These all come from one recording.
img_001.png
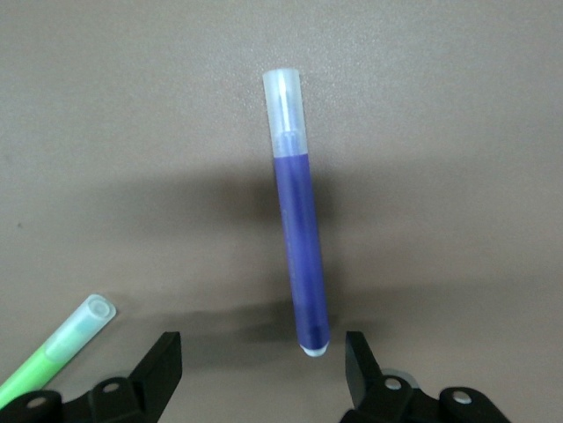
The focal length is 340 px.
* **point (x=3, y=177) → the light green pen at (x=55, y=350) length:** 8.7 cm
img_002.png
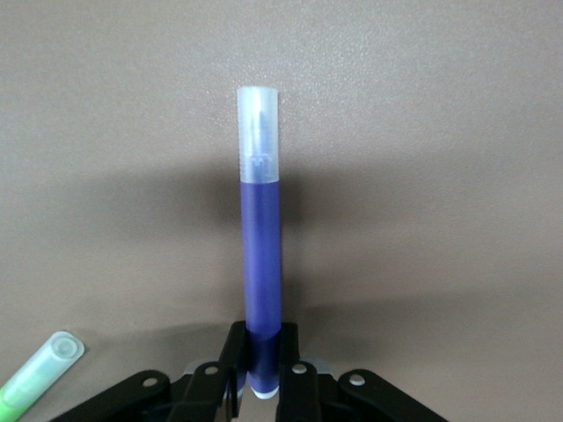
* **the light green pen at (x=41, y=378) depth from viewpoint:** 15.1 cm
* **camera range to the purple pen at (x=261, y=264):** 13.2 cm
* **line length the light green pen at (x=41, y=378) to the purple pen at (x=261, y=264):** 11.4 cm
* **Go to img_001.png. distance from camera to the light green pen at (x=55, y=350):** 16.7 cm
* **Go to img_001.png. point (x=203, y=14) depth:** 14.1 cm
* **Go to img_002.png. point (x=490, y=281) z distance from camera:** 14.9 cm
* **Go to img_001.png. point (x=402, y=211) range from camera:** 15.9 cm
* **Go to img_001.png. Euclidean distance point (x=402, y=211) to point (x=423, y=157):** 2.6 cm
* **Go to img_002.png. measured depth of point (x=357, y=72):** 13.0 cm
